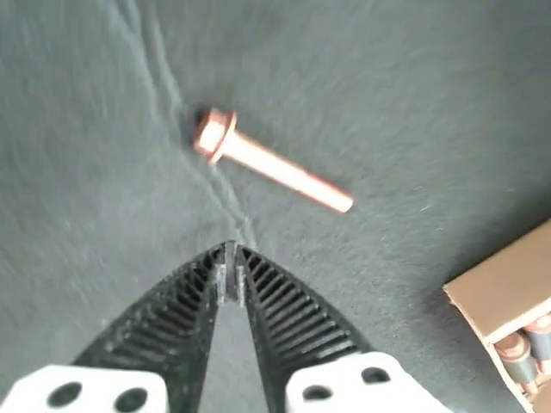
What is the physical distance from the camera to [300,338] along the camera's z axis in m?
0.087

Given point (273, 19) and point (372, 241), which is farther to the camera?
point (372, 241)

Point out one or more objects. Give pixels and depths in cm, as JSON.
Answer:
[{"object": "loose bolt", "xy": [271, 168], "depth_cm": 14.6}]

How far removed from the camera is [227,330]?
0.589 feet

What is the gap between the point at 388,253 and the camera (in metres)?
0.165

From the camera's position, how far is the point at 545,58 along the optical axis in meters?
0.134

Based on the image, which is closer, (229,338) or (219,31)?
(219,31)

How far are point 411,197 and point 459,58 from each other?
52 millimetres

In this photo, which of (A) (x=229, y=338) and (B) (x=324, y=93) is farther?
(A) (x=229, y=338)

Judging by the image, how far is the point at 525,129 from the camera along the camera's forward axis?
14.4 cm

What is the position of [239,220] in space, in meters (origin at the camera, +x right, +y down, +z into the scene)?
(-0.011, 0.008, 0.156)

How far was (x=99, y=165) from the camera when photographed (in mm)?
144

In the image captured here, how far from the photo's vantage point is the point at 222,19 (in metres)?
0.125

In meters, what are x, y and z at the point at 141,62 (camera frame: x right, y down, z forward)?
(-0.042, -0.046, 0.129)

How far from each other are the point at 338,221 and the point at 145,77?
0.089 meters

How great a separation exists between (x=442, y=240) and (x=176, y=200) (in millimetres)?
110

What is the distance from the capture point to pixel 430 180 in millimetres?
151

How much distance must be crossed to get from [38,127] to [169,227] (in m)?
0.058
